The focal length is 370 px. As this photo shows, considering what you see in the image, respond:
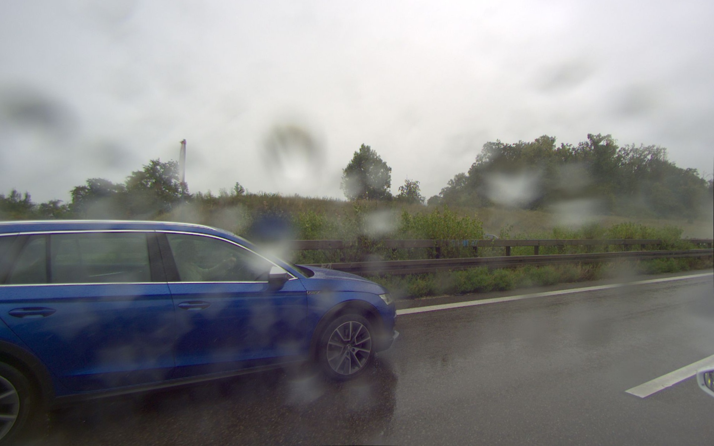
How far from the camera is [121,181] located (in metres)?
55.2

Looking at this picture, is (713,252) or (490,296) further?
(713,252)

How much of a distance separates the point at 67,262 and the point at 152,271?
0.93 m

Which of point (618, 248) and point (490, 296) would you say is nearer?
point (490, 296)

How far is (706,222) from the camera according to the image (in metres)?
12.5

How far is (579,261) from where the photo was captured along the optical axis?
39.8ft

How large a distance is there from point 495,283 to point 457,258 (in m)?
1.15

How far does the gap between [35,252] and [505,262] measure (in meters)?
9.59

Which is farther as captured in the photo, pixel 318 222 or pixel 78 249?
pixel 318 222

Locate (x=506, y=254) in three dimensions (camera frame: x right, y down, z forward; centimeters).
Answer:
(394, 74, 983)

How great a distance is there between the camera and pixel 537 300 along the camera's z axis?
31.6 feet

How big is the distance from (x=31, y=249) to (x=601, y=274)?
1375cm

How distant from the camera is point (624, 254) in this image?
13.2 metres

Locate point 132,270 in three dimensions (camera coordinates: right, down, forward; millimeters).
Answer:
(-2110, 395, 3394)

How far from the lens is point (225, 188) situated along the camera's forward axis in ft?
121

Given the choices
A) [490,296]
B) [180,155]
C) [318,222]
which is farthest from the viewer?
[318,222]

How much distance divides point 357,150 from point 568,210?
138ft

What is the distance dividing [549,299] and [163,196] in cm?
6636

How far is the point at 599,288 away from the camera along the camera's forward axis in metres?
9.11

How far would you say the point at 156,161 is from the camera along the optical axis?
6708 cm

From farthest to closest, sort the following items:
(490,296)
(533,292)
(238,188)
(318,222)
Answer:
(238,188) > (318,222) > (533,292) > (490,296)

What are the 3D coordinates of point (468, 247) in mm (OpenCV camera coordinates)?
(3006, 583, 10159)

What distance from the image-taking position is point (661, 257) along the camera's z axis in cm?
1453
